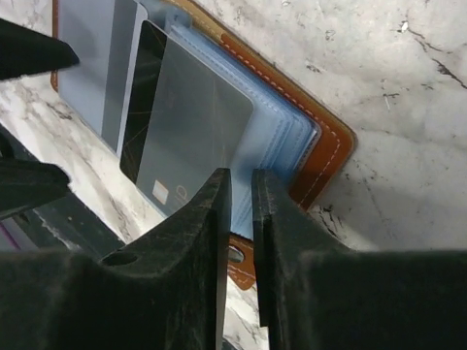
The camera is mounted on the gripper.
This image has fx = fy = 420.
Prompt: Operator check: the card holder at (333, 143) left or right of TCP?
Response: right

